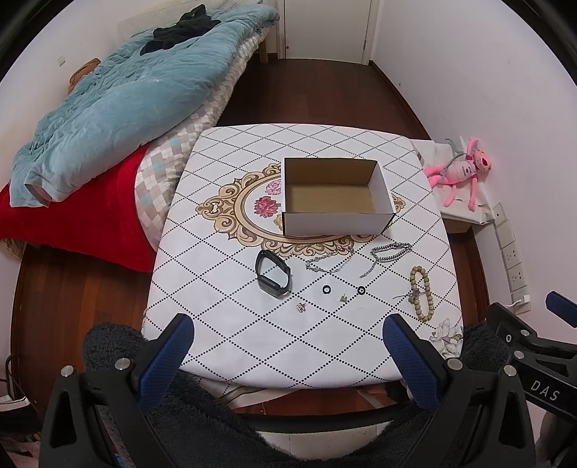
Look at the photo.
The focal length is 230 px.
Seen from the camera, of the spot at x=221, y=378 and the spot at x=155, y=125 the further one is the spot at x=155, y=125.
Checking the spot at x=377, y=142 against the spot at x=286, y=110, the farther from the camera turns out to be the spot at x=286, y=110.
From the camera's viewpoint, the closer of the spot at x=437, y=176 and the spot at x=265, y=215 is the spot at x=265, y=215.
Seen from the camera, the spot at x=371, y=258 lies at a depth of 36.4 centimeters.
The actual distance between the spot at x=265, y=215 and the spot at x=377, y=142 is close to 34.3 centimeters.
